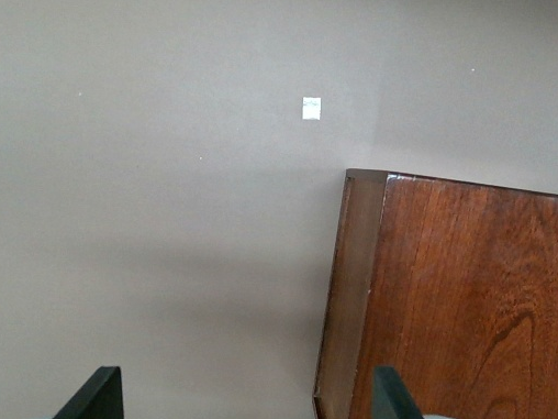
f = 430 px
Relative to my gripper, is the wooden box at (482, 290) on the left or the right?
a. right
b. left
a. right
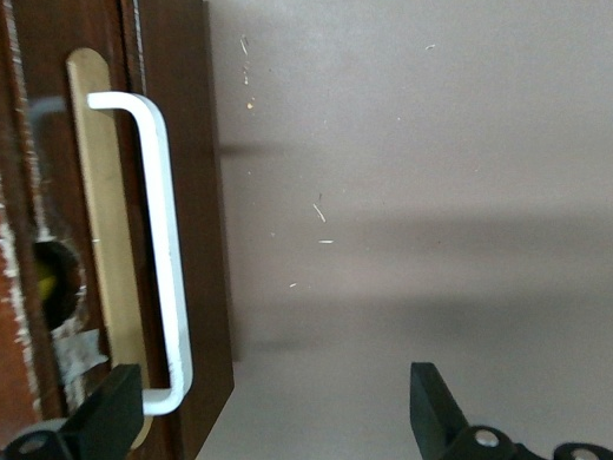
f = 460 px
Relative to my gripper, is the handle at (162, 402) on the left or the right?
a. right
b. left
b. left
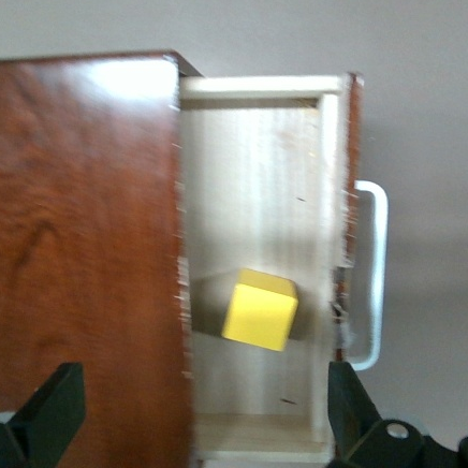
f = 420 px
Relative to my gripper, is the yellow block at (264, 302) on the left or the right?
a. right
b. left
a. right
